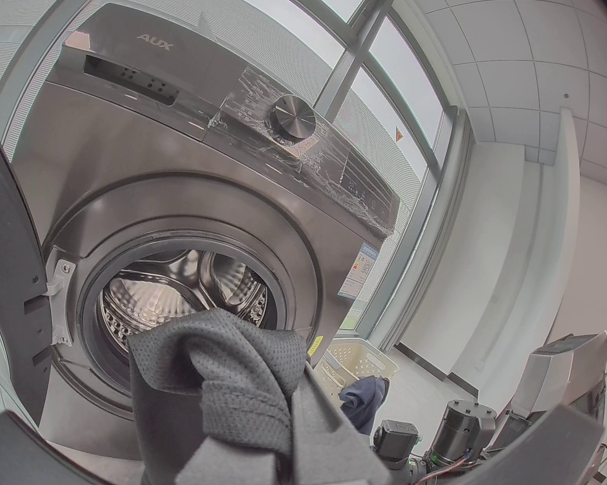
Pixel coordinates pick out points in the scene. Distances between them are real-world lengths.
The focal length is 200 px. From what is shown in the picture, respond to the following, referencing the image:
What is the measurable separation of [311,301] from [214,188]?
250 millimetres

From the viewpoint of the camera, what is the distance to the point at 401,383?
1.355 m

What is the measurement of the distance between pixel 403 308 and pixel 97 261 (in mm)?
2226

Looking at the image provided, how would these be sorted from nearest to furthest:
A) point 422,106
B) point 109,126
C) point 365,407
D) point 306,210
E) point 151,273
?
point 109,126 → point 306,210 → point 151,273 → point 365,407 → point 422,106

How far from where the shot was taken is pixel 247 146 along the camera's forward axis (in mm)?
216

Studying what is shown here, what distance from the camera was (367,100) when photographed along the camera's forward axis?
3.999ft

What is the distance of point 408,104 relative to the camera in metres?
1.469

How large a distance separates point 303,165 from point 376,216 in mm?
178

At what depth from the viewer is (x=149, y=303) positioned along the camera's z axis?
0.442 meters

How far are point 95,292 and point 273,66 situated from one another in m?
1.276

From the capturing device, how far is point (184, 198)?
0.205 meters

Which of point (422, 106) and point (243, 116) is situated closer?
point (243, 116)

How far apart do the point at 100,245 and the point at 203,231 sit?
12.6 cm

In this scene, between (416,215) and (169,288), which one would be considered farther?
(416,215)

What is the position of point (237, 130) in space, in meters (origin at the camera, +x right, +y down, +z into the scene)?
(-0.072, -0.129, 0.203)

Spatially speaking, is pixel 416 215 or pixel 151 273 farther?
pixel 416 215

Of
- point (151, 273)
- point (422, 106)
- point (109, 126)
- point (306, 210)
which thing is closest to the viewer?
point (109, 126)

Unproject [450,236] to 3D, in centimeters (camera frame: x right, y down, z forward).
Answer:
(172.9, -8.5, 210.1)

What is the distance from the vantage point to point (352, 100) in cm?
113.6

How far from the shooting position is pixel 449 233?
2.062 metres

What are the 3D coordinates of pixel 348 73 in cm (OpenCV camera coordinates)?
(29.9, -101.9, 99.6)

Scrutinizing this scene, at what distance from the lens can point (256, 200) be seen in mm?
250

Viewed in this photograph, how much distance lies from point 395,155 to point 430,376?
221.8 centimetres
